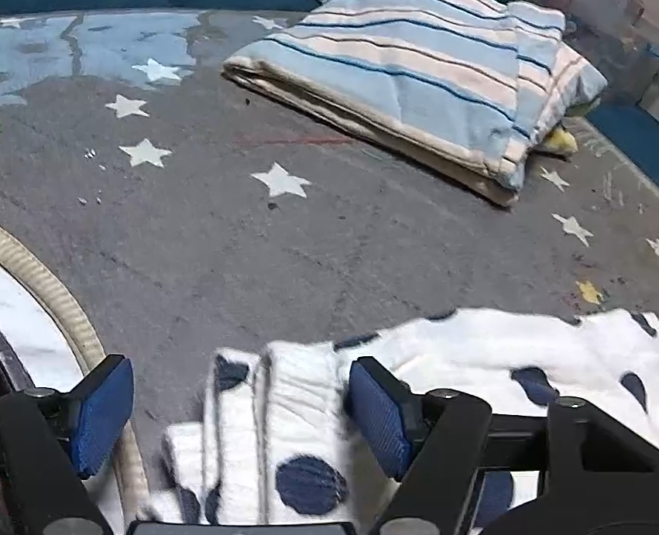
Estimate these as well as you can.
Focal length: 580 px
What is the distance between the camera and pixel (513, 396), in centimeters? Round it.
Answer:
19
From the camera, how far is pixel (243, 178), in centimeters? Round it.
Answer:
29
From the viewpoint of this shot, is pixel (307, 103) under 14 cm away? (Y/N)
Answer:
N
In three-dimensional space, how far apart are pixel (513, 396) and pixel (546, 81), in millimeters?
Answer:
252
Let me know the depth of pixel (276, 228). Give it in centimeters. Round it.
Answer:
28
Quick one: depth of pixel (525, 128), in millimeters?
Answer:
337
